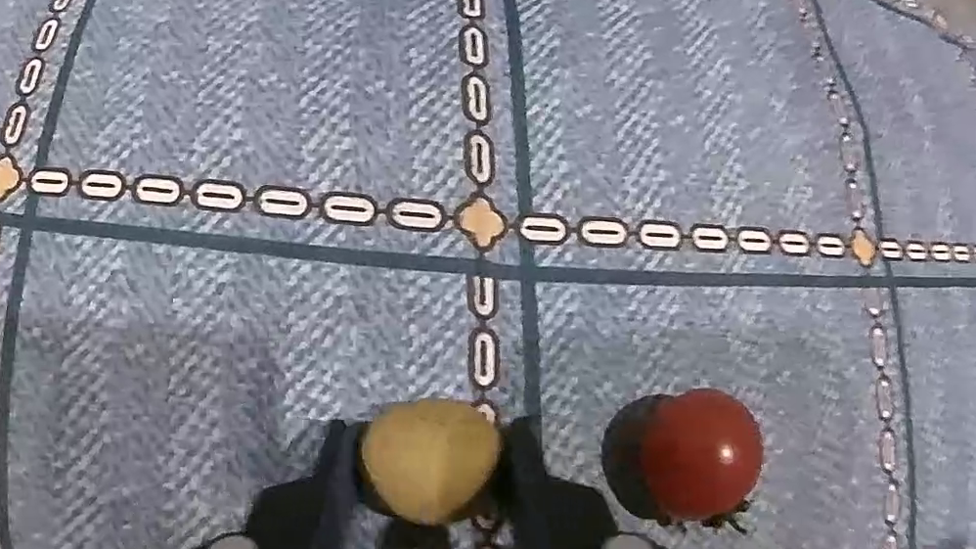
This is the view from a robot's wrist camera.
**Rotate the picture so its left edge becomes the top. Is the small yellow fruit @ (424, 470) now below or above the red tomato @ (699, 454)?**
above

**From the camera's view, is it untrue that the small yellow fruit @ (424, 470) is not to the right of the red tomato @ (699, 454)?**
no

